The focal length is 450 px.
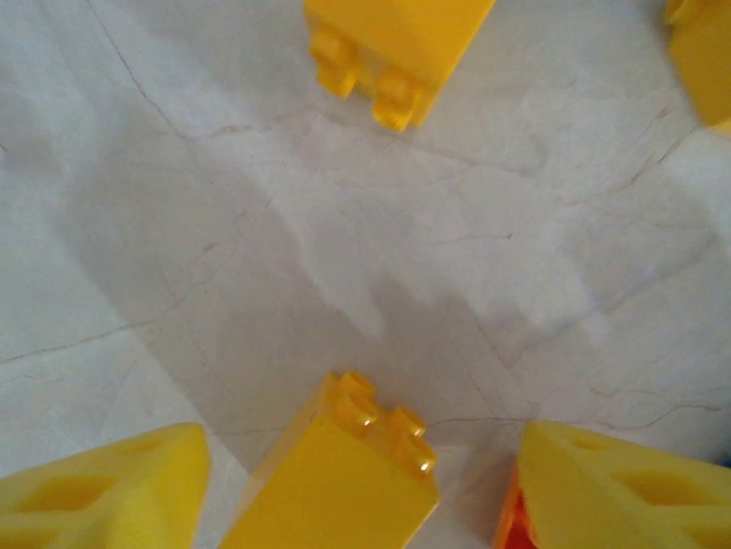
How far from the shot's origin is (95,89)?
116 millimetres

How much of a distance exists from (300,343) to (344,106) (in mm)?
64

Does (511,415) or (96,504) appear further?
(511,415)

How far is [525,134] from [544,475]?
8.2 centimetres

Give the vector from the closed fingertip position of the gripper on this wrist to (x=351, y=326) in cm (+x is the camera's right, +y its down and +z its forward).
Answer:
(-0.3, -2.2, 2.8)

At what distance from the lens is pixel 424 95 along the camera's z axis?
0.094m

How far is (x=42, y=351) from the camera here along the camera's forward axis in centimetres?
12.2

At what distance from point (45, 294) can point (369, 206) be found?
0.298 ft

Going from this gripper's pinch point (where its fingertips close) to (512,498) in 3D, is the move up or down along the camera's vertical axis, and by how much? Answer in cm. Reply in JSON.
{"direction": "down", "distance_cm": 2.4}

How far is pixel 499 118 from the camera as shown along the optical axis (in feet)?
0.383

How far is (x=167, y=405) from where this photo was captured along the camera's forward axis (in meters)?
0.123

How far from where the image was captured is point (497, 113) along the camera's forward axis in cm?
11.7

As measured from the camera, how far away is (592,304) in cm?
12.1

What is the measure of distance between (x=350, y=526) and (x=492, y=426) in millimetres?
52

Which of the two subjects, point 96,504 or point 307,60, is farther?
point 307,60

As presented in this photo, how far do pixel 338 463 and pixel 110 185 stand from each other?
0.301ft

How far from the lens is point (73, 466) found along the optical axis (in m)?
0.071

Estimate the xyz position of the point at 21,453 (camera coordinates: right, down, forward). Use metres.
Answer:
(-0.094, 0.049, 0.124)

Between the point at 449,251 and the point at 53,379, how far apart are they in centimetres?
11.4

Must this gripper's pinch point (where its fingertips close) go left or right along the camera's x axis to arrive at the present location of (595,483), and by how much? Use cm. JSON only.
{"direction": "right", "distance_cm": 3.4}

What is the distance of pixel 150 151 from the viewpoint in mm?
117

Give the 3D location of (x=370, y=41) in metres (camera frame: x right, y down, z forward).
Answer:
(0.002, -0.045, 0.085)

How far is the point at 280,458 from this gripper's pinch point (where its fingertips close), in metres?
0.018

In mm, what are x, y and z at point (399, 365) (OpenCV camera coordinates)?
(11, 24, 122)

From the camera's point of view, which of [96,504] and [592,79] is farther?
[592,79]
